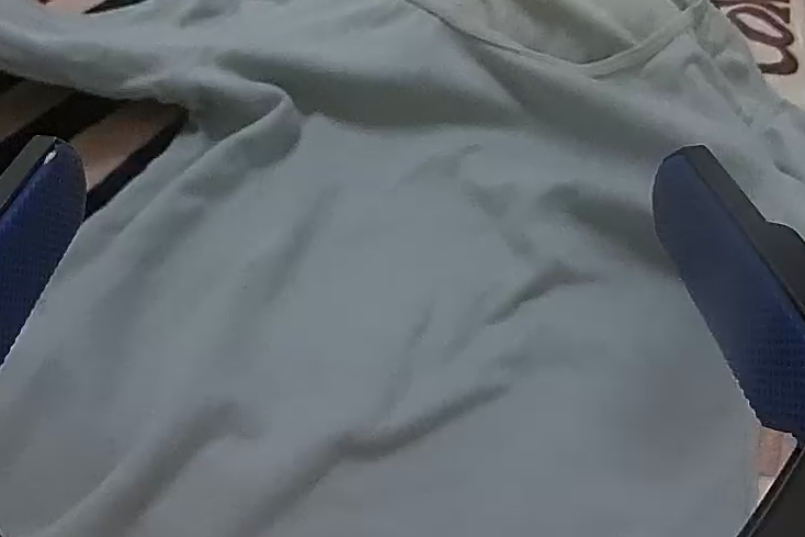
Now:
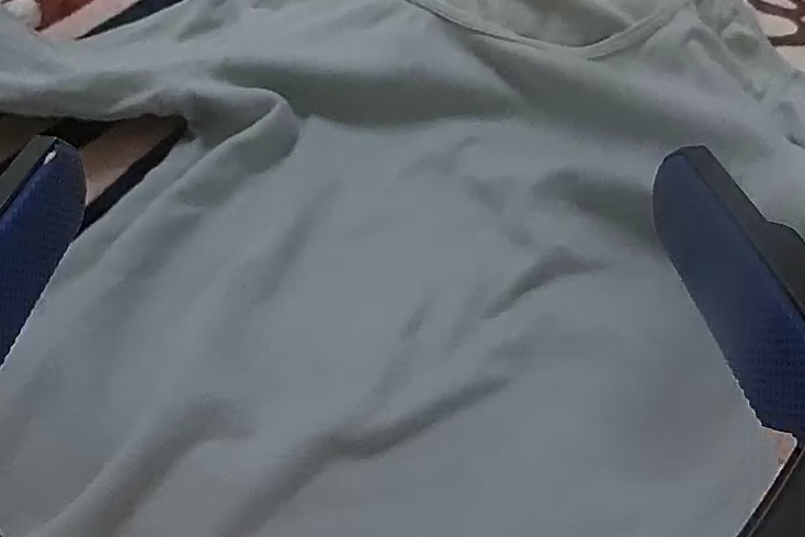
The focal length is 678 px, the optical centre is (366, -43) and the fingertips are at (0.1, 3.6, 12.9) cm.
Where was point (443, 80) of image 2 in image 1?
[447, 87]
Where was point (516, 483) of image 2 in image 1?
[517, 485]
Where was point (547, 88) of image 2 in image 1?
[549, 101]
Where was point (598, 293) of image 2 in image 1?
[594, 304]
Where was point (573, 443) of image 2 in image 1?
[571, 448]
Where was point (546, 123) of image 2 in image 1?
[547, 135]
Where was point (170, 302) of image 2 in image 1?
[176, 295]
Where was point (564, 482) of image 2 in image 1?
[563, 486]
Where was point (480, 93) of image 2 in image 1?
[483, 102]
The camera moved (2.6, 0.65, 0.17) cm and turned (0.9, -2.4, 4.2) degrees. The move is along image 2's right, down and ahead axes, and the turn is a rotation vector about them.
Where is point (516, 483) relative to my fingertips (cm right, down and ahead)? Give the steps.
Same point in image 1: (517, 485)
Lens distortion: too large to triangulate
Depth: about 18.8 cm
Right of the camera: about 5.5 cm
Down from the camera: about 19.2 cm
From the fingertips = (right, down, depth) - fingertips = (5.5, 19.2, 18.8) - (0.1, 3.6, 12.9) = (5.4, 15.6, 5.9) cm
Would the fingertips close on that exact spot? no
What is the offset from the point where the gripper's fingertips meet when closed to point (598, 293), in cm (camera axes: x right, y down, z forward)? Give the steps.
Same point in image 1: (594, 304)
Lens distortion: too large to triangulate
Depth: about 27.3 cm
Right of the camera: about 10.7 cm
Down from the camera: about 15.6 cm
From the fingertips = (right, down, depth) - fingertips = (10.7, 15.6, 27.3) - (0.1, 3.6, 12.9) = (10.6, 12.0, 14.4) cm
Would the fingertips close on that exact spot? no
